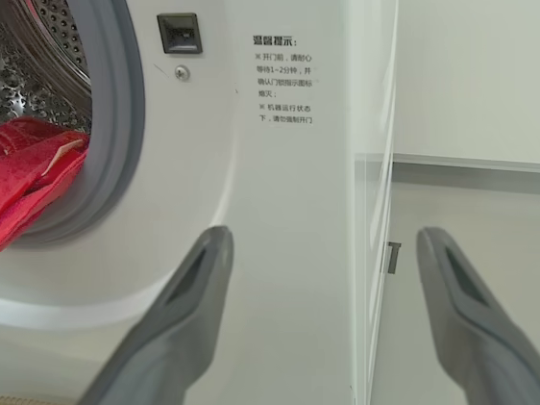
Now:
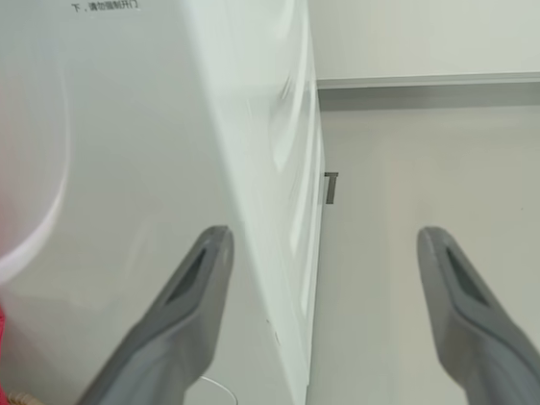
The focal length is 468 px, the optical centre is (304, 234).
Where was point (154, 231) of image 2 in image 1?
[271, 294]
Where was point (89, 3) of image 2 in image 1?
[274, 116]
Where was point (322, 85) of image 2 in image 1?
[397, 158]
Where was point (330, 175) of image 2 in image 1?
[393, 245]
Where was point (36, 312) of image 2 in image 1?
hidden
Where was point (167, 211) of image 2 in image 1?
[288, 279]
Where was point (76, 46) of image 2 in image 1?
[252, 144]
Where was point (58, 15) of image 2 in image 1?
[245, 121]
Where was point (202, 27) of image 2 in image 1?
[357, 141]
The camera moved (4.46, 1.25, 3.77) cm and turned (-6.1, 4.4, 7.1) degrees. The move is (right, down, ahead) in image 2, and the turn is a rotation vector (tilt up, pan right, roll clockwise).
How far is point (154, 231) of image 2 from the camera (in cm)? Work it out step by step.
Match in image 1: (271, 294)
Lens distortion: small
With the camera's turn undone = (271, 294) rotated by (6.1, -4.4, -7.1) degrees = (240, 250)
Disparity in x = 240 - 154 = 86 px
Pixels from centre = 240 - 304 = -64 px
Depth = (focal length * move right - pixels from centre * move ahead) / disparity = (468 * 4.46 - (-64) * 3.77) / 86 = (2087.28 - (-241.28)) / 86 = 2328.56 / 86 = 27.1 cm
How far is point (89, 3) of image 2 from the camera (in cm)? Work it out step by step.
Match in image 1: (274, 116)
Lens distortion: small
With the camera's turn undone = (274, 116) rotated by (6.1, -4.4, -7.1) degrees = (218, 67)
Disparity in x = 218 - 89 = 129 px
Pixels from centre = 218 - 304 = -86 px
Depth = (focal length * move right - pixels from centre * move ahead) / disparity = (468 * 4.46 - (-86) * 3.77) / 129 = (2087.28 - (-324.22)) / 129 = 2411.5 / 129 = 18.7 cm
